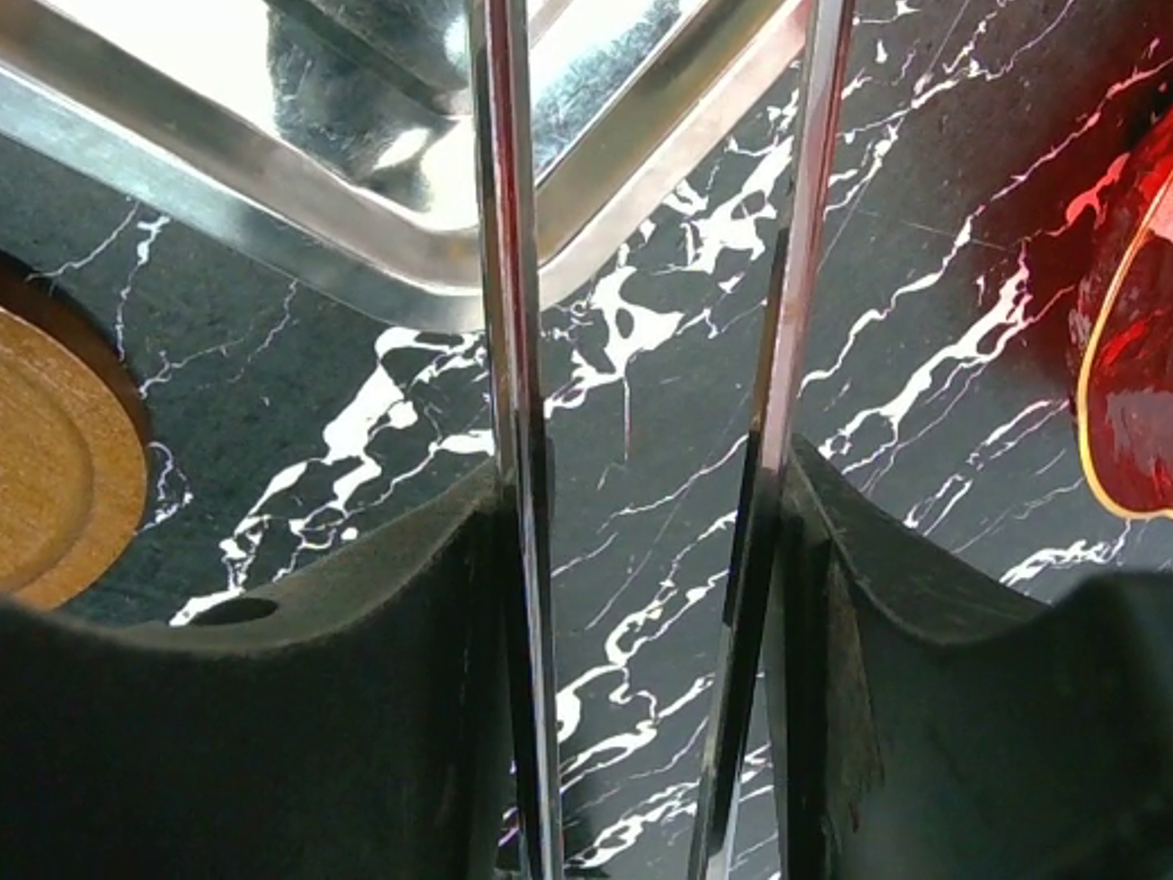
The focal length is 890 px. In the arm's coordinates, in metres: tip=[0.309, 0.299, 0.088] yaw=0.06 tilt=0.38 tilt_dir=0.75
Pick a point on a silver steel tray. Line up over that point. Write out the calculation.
Silver steel tray: pixel (240, 62)
Going straight down, the gripper lands at: (574, 260)
Error right in the image ≈ -0.056 m
Error up in the image ≈ 0.048 m
Image right, in the arm's axes = (cos(yaw), sin(yaw)) = (cos(0.06), sin(0.06)) = (0.998, 0.060)
Image up, in the arm's axes = (-sin(yaw), cos(yaw)) = (-0.060, 0.998)
Move = error right * image right + error up * image up = -0.056 * (0.998, 0.060) + 0.048 * (-0.060, 0.998) = (-0.059, 0.045) m
New position = tip + move = (0.309, 0.299) + (-0.059, 0.045) = (0.250, 0.344) m
Distance to move = sqrt((-0.059)^2 + 0.045^2) = 0.074 m
Lined up to begin with (within 0.02 m)? 0.074 >= 0.02, so no
